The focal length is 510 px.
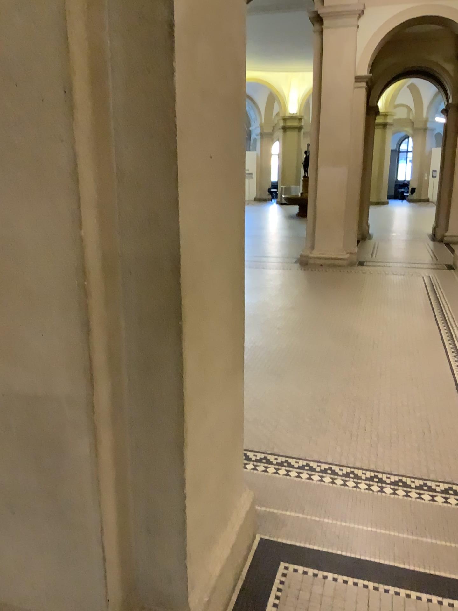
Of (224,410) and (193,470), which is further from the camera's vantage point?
(224,410)

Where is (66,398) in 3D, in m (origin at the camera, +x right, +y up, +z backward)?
(-0.43, -0.27, -1.35)

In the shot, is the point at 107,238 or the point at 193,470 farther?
the point at 193,470

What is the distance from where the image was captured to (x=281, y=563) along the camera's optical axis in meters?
2.12

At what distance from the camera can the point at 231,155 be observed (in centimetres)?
175

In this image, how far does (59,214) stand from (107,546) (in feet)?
3.12

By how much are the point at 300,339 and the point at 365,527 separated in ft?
8.79

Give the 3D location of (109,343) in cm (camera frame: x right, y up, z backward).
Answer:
(-33, -12, -141)

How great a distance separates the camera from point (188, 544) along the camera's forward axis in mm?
1641

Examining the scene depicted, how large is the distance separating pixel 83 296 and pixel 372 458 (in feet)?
7.30

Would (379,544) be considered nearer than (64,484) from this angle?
No

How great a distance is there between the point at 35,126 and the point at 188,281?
1.85ft

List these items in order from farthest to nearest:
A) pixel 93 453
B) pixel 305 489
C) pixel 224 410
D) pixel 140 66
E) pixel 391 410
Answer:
pixel 391 410
pixel 305 489
pixel 224 410
pixel 93 453
pixel 140 66

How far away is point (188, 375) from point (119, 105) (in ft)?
2.55

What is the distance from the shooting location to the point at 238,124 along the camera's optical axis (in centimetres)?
176

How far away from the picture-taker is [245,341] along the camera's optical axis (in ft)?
15.8

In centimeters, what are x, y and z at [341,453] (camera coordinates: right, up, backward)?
(66, -90, -297)

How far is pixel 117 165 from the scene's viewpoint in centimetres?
135

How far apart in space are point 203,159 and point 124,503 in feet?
3.47

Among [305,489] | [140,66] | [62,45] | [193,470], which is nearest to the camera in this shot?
[62,45]

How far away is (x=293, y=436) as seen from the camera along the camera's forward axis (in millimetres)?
3160

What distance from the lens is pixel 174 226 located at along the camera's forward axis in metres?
1.36

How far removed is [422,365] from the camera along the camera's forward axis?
430 cm
